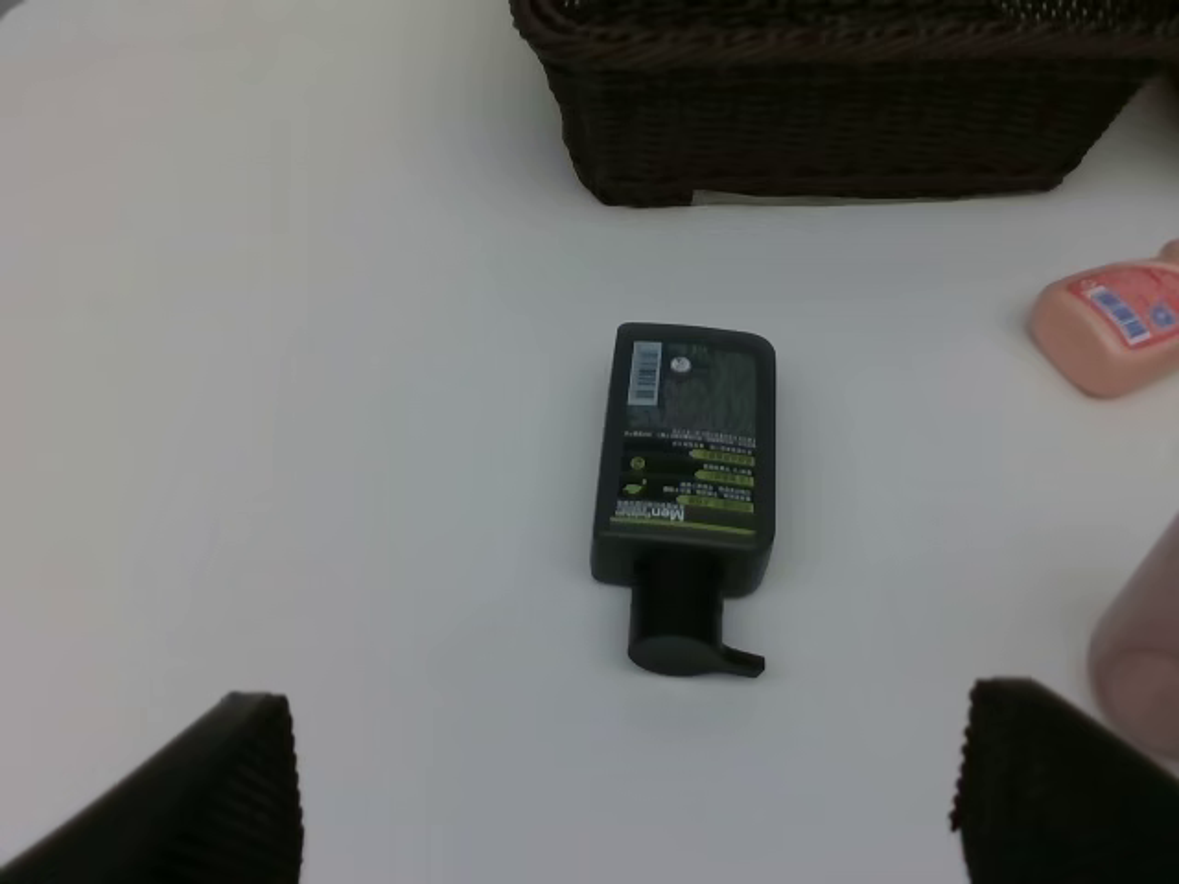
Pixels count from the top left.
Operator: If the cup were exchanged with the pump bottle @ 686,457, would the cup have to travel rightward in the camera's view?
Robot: no
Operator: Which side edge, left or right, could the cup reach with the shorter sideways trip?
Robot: right
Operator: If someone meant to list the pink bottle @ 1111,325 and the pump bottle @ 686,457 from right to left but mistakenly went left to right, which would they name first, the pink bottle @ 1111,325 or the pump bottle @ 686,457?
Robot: the pump bottle
